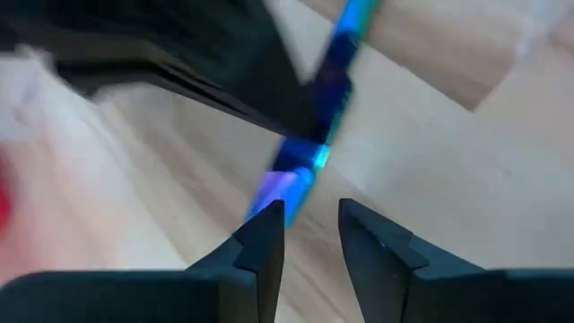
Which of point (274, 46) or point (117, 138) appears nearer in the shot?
point (274, 46)

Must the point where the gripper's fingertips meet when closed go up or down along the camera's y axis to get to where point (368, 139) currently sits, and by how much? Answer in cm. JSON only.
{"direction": "up", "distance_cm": 2.9}

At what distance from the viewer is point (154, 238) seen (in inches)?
6.71

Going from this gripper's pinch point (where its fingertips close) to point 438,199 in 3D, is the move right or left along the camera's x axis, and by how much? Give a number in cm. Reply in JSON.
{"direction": "right", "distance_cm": 4.6}

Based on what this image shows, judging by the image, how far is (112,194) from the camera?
188 mm

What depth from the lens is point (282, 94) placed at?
10.6cm

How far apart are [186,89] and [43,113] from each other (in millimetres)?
195

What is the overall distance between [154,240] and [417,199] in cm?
14.5

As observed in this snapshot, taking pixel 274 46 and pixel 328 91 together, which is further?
pixel 328 91

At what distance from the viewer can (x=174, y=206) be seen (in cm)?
16.5

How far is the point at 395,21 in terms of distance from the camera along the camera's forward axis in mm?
118

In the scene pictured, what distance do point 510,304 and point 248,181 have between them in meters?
0.119

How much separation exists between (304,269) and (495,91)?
0.339 feet

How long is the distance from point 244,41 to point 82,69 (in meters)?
0.066

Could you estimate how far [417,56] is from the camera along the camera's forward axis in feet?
0.374

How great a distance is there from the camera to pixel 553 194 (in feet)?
0.311

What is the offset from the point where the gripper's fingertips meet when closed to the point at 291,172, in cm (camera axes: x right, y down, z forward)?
(-0.9, -1.5, 2.4)

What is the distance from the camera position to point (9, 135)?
9.67 inches

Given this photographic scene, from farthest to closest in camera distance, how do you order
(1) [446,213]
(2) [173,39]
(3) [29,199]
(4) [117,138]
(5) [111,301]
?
1. (3) [29,199]
2. (4) [117,138]
3. (1) [446,213]
4. (2) [173,39]
5. (5) [111,301]

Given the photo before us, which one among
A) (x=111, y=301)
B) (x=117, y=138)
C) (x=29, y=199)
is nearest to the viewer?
(x=111, y=301)

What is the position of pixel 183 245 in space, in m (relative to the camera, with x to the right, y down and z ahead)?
(-0.059, 0.045, 0.161)

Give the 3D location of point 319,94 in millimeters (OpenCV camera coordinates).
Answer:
(13, -31, 128)

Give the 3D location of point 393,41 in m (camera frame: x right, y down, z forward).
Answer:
(0.042, -0.050, 0.118)

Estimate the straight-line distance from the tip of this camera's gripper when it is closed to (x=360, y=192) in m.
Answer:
0.024

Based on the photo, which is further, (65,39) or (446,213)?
(446,213)

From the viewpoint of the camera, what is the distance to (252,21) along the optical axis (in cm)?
9.4

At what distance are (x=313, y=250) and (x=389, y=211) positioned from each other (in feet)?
0.123
